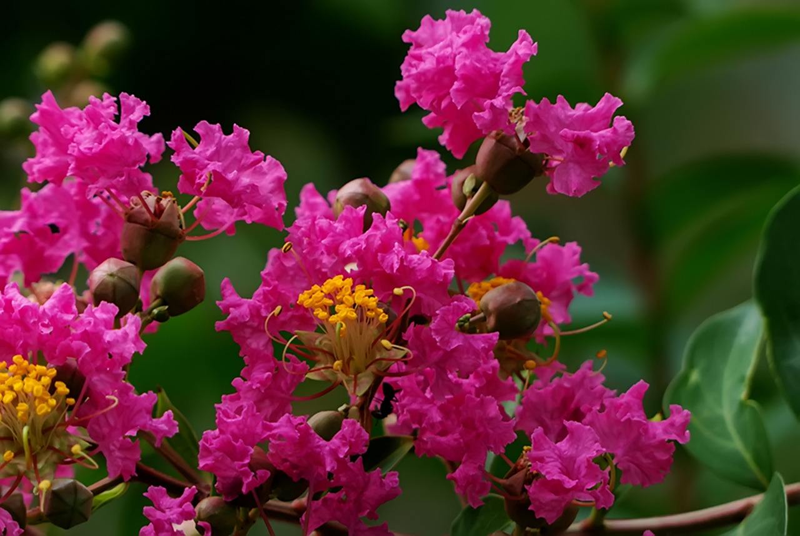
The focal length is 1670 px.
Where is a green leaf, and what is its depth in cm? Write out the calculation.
Position in the image: (725, 398)
Opposite edges: (717, 314), (734, 481)
Span in pixels = sqrt((734 - 717)**2 + (481 - 314)**2) = 168 px
Physical span ~ 2.8 cm
Distance from the camera = focal length * physical span / span in pixels = 1670 * 2.8 / 168 = 27.8 cm
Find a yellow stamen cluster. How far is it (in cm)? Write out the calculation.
Position in the image: (342, 301)
Opposite edges: (299, 296), (388, 315)
Span in pixels = sqrt((388 - 299)**2 + (315 - 296)**2) = 91 px
Physical span ~ 1.3 cm
Distance from the camera = focal length * physical span / span in pixels = 1670 * 1.3 / 91 = 23.9 cm
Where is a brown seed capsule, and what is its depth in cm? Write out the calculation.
Position in the image: (151, 231)
Opposite edges: (140, 268), (160, 197)
Span in pixels = sqrt((160 - 140)**2 + (268 - 197)**2) = 74 px
Physical span ~ 1.1 cm
Distance from the camera = focal length * physical span / span in pixels = 1670 * 1.1 / 74 = 24.8 cm
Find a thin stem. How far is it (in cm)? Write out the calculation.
Position in the image: (464, 218)
Opposite edges: (435, 258), (488, 183)
Span in pixels = sqrt((488 - 435)**2 + (258 - 183)**2) = 92 px
Physical span ~ 1.3 cm
Distance from the camera = focal length * physical span / span in pixels = 1670 * 1.3 / 92 = 23.6 cm
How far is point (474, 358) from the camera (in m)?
0.230
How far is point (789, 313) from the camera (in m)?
0.265
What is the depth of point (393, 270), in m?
0.231
